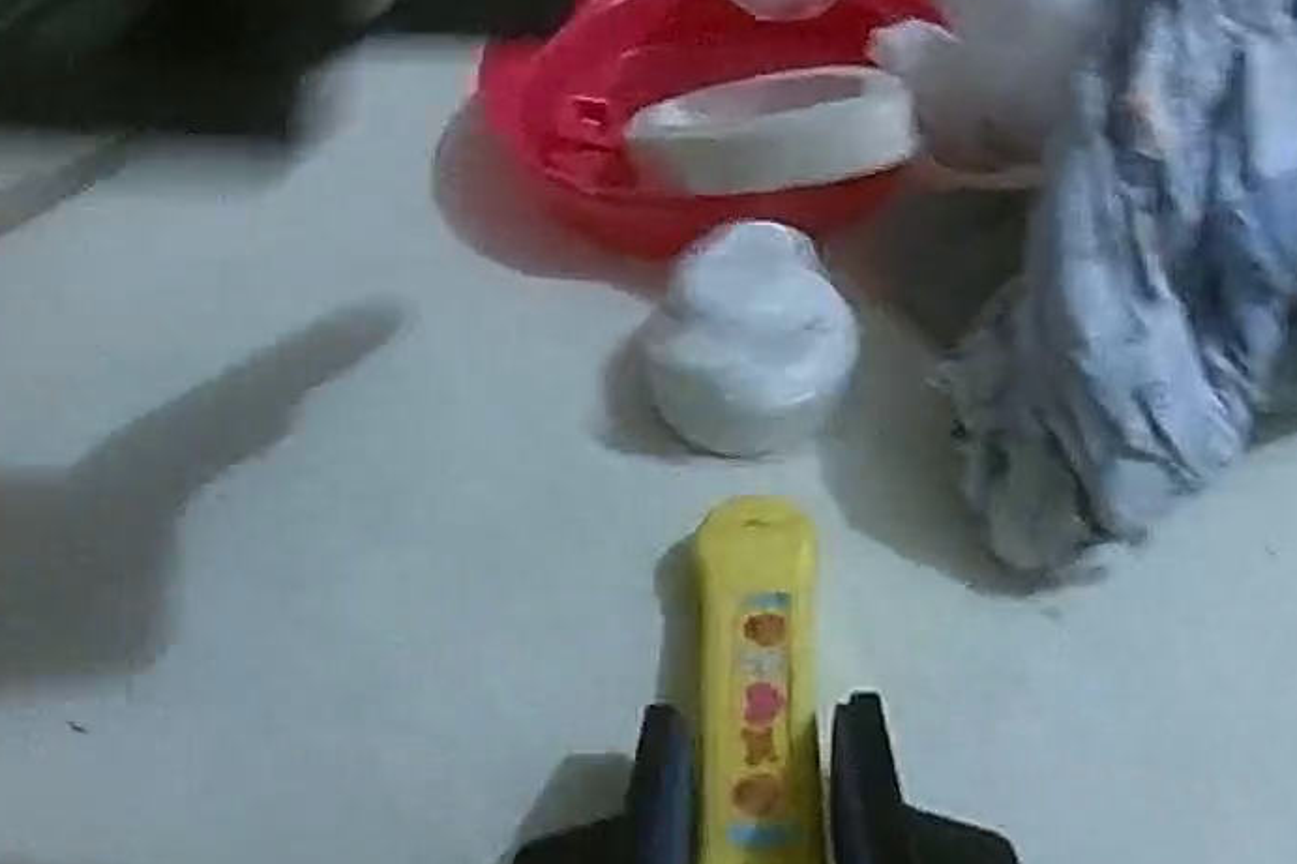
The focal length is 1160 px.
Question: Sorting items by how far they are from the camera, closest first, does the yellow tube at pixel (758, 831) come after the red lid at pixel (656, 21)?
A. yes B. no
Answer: B.

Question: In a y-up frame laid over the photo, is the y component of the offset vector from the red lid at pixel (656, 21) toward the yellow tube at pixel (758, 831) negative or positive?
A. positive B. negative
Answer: B.

